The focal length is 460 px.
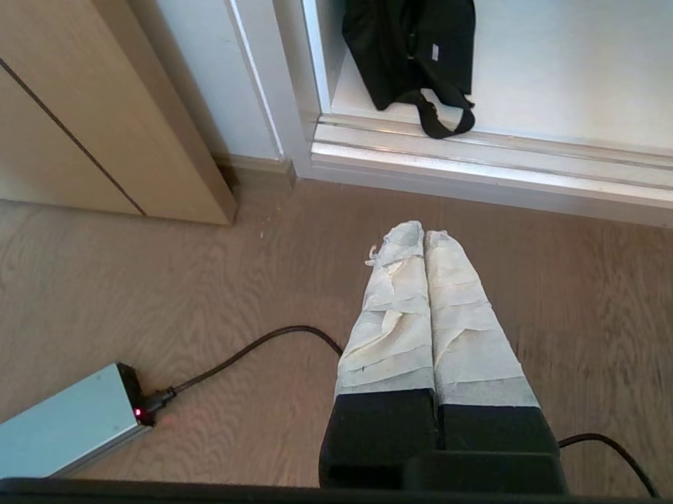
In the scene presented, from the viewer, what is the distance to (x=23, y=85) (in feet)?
1.83

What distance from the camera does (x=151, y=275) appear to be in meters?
0.82

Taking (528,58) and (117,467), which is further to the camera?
(528,58)

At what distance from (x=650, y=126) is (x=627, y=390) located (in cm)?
47.4

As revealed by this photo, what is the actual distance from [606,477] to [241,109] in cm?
76.5

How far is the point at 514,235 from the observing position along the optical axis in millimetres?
789

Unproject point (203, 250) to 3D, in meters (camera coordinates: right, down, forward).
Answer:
(-0.233, -0.003, 0.830)

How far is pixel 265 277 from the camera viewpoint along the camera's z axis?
2.613 feet

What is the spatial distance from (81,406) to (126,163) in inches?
14.06

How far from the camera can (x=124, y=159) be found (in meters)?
0.67

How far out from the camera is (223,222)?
0.82 metres

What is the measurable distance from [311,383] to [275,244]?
0.833 feet

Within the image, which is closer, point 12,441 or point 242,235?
point 12,441

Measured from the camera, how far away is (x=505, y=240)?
0.79 meters

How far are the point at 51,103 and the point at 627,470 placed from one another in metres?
0.91

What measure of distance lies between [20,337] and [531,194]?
904mm

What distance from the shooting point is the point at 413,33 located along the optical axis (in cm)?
80.2

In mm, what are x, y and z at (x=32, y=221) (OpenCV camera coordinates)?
(-561, -57, 888)

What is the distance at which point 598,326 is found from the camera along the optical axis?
705 millimetres

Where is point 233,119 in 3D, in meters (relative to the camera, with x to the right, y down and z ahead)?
(-0.158, -0.208, 0.727)
